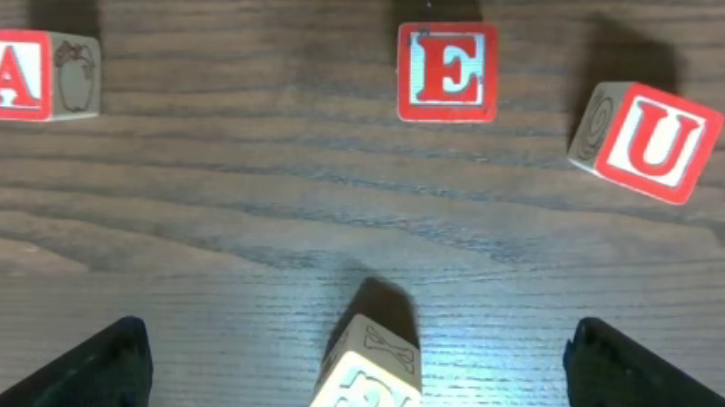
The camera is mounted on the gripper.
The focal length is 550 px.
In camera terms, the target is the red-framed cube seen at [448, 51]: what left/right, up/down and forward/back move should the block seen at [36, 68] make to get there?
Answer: 13.5 centimetres to the right; 0.3 centimetres up; 1.5 centimetres back
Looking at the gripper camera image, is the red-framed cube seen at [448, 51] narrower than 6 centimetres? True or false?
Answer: True
